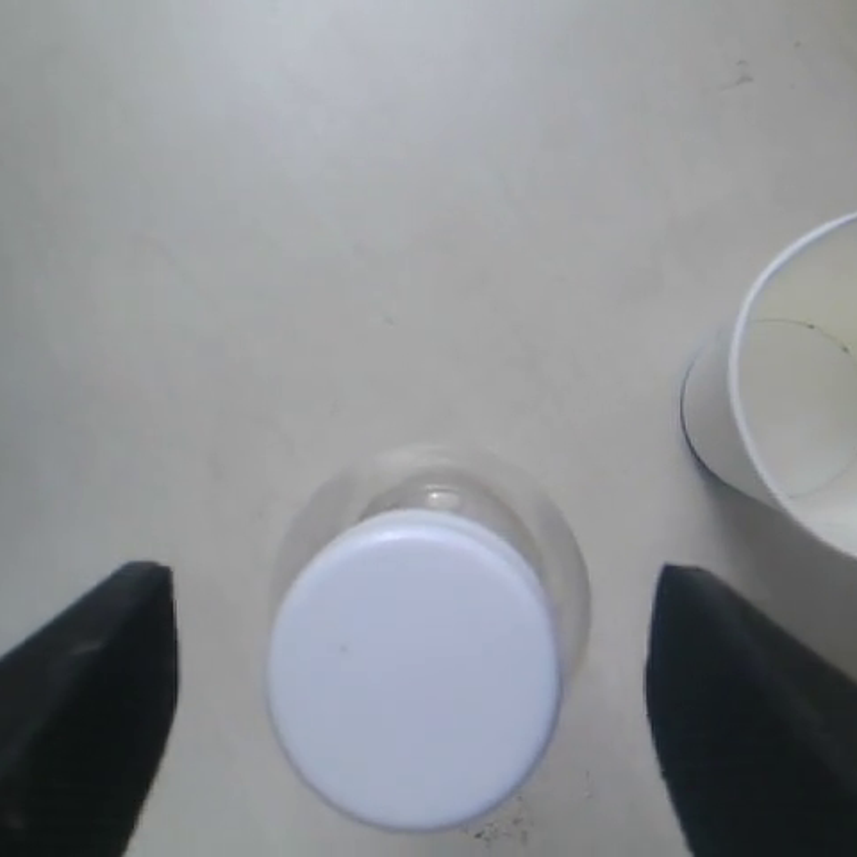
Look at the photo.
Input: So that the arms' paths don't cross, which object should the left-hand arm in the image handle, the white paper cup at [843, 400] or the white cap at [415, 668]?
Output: the white cap
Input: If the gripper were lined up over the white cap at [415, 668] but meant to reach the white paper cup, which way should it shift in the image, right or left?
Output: right
